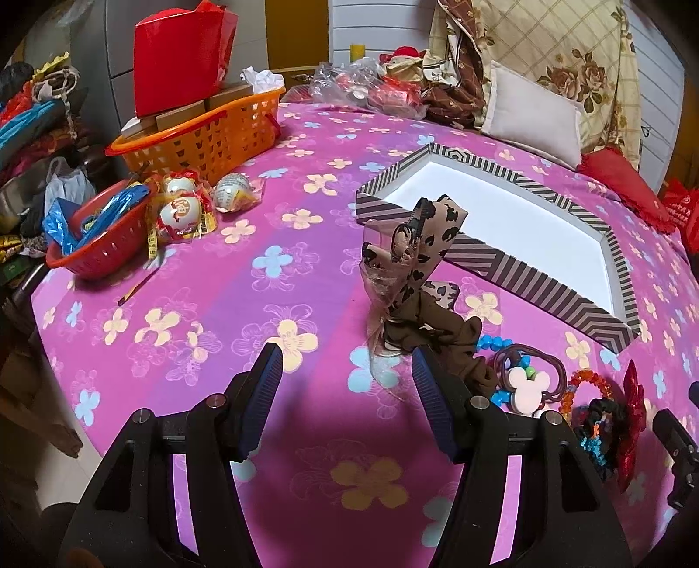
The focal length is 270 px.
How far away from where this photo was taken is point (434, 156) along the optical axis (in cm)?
39.0

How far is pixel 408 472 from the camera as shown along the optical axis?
12.8 centimetres

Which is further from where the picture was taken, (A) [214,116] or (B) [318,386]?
(A) [214,116]

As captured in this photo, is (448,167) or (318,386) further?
(448,167)

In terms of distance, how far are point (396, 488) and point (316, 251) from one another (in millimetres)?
209

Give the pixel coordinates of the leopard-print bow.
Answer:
(415, 271)

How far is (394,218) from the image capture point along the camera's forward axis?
0.25 m

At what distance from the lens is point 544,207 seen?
32.1cm

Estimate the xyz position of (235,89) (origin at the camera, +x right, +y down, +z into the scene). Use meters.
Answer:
(-0.185, -0.331, 0.335)

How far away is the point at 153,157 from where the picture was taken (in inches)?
10.41

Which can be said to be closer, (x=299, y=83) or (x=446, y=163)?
(x=446, y=163)

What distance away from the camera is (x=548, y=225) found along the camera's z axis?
0.29 m

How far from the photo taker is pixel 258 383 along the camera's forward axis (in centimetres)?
8.8

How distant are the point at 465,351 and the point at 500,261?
4.36 inches

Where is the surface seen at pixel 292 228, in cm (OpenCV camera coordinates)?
(-5.8, -6.2, 28.0)

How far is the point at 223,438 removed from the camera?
6.3cm

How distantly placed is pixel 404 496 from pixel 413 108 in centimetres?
90.7

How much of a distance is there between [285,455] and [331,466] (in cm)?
2.8
